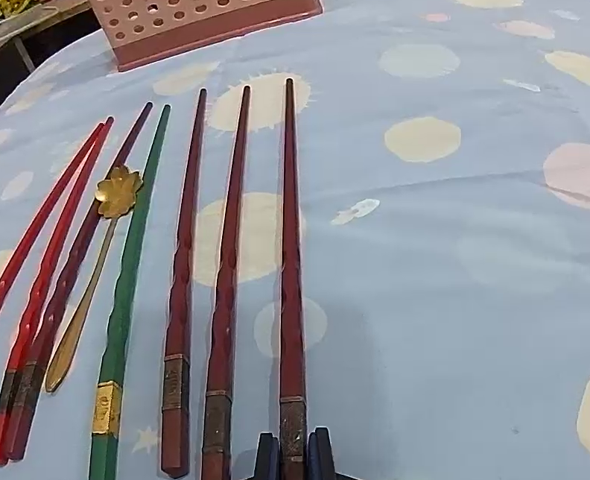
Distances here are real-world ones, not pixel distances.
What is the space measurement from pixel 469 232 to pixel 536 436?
0.078m

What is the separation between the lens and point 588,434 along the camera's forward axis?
0.101m

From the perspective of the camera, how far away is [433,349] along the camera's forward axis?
13.2 cm

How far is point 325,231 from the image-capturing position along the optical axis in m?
0.176

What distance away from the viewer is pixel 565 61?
24.0 centimetres

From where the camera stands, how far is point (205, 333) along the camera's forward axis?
15.4cm

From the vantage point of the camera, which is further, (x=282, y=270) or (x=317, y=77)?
(x=317, y=77)

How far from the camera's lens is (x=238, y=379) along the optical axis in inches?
5.49

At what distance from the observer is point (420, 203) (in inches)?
6.89

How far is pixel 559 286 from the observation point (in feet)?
0.445

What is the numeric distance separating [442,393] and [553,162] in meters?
0.119

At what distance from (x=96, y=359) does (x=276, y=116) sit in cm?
15.3

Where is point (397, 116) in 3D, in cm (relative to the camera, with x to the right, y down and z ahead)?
(5.0, -6.2, 22.0)

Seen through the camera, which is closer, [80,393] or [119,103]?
[80,393]

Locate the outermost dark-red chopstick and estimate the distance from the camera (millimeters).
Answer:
(291,252), 170 millimeters

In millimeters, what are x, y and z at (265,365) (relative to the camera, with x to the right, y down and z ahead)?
(-9, 39, 141)

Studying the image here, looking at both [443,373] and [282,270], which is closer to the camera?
[443,373]

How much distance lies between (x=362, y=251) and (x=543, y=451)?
0.300 feet
